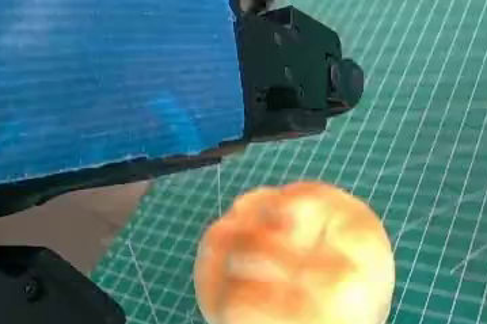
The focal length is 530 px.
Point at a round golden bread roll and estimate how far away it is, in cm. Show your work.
Position in the image: (293, 275)
Endpoints: (197, 294), (394, 264)
Apparent size = sqrt((394 - 197)^2 + (294 - 264)^2) = 199 px
Physical size: about 7.3 cm
Depth = focal length * physical size / apparent size = 530 * 7.3 / 199 = 19.4 cm
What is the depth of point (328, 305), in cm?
17.5
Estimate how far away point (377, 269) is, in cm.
18.4
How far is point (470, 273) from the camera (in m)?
0.206
